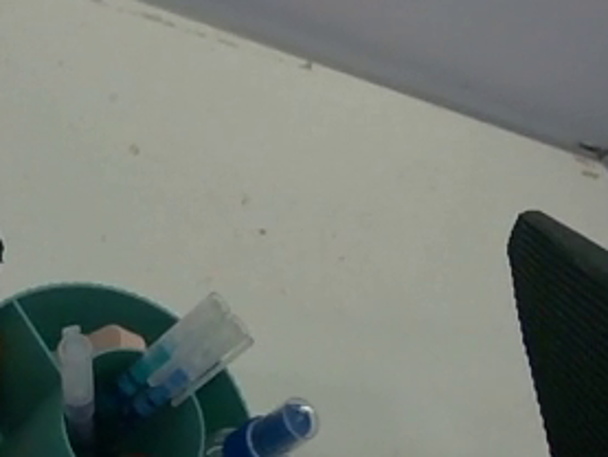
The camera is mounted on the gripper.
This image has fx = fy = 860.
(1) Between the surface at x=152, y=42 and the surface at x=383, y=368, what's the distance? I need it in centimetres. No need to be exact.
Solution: 30 cm.
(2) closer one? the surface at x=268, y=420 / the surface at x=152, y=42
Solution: The surface at x=268, y=420.
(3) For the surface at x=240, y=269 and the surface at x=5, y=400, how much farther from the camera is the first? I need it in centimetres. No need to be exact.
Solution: 21 cm.
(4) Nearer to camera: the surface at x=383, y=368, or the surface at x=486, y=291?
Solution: The surface at x=383, y=368.
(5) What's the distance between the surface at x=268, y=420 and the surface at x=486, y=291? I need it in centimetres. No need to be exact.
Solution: 43 cm.
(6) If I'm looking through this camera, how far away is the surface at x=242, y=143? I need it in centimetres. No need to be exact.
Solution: 66 cm.
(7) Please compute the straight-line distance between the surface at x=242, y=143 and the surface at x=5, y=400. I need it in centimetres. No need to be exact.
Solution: 33 cm.
